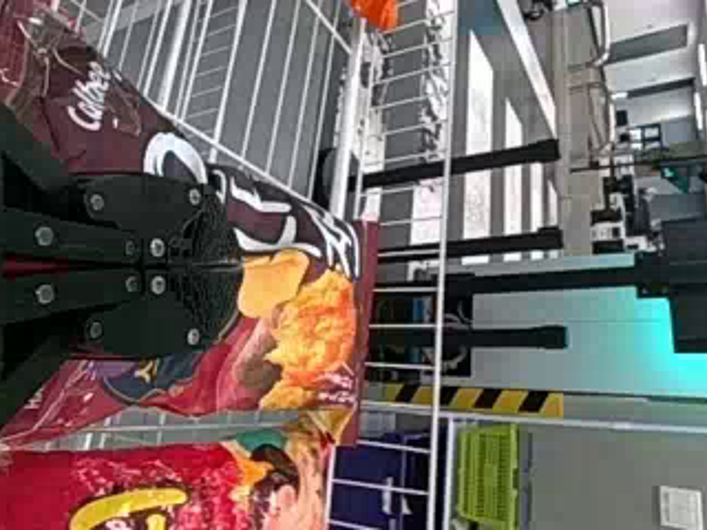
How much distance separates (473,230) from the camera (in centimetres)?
352.1

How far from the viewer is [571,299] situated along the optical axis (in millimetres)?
1848

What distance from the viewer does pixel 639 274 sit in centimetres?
105.3

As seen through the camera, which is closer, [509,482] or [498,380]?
[509,482]

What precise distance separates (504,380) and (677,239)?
3.283 ft

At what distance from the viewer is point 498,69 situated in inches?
165.95

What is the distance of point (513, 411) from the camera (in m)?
1.83

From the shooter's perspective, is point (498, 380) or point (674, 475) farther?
point (498, 380)

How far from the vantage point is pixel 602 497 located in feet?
5.24

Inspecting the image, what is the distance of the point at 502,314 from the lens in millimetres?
1989

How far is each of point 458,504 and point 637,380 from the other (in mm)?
781

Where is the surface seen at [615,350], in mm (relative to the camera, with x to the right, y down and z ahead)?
(983, 321, 1708)

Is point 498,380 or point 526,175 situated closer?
point 498,380

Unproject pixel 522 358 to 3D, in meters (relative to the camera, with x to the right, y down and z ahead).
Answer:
(0.687, 0.382, 1.890)

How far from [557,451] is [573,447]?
0.195ft

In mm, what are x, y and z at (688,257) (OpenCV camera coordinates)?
(780, -18, 1039)

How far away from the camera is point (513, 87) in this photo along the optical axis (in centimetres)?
462.4

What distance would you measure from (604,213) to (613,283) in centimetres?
802.2

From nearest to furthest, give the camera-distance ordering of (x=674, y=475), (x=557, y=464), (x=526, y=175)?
(x=674, y=475)
(x=557, y=464)
(x=526, y=175)

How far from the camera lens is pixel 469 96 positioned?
11.580 feet

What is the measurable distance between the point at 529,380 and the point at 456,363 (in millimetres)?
313

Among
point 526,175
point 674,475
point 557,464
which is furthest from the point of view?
point 526,175

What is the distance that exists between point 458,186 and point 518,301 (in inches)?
59.18
